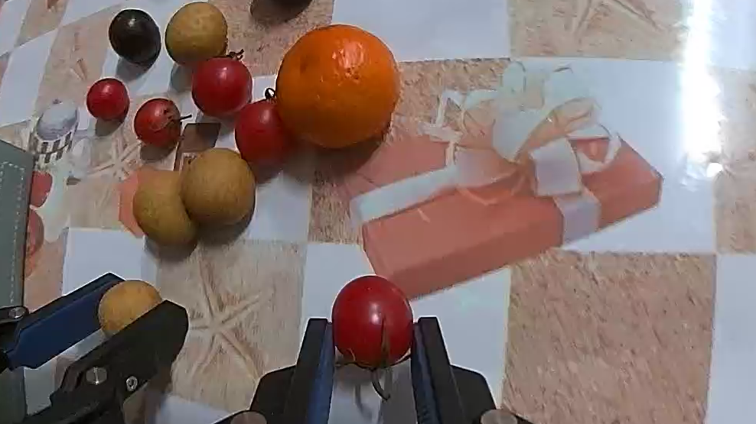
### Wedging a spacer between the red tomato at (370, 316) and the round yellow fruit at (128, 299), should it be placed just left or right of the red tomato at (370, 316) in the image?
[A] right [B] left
B

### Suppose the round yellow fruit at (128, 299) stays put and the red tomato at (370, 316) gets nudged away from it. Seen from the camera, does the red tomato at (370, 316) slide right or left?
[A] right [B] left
A

